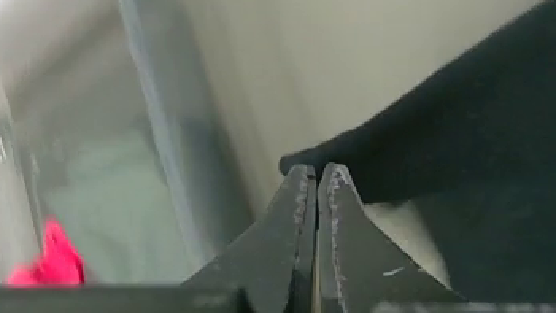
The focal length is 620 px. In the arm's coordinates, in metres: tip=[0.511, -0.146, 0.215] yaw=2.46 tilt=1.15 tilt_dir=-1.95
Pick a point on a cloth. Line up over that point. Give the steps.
Cloth: at (61, 266)
Spot straight below the gripper: (524, 198)
Error right in the picture ≈ -0.336 m
Error up in the picture ≈ -0.043 m
Picture right, in the arm's axes = (cos(yaw), sin(yaw)) = (cos(2.46), sin(2.46)) = (-0.777, 0.630)
Picture up, in the arm's axes = (-sin(yaw), cos(yaw)) = (-0.630, -0.777)
Move = error right × picture right + error up × picture up = -0.336 × (-0.777, 0.630) + (-0.043) × (-0.630, -0.777) = (0.288, -0.178) m
Target = tip + move = (0.511, -0.146) + (0.288, -0.178) = (0.799, -0.324) m
Distance to move = √(0.288² + (-0.178)²) = 0.339 m
Lined up already (within 0.02 m)? 0.339 ≥ 0.02, so no
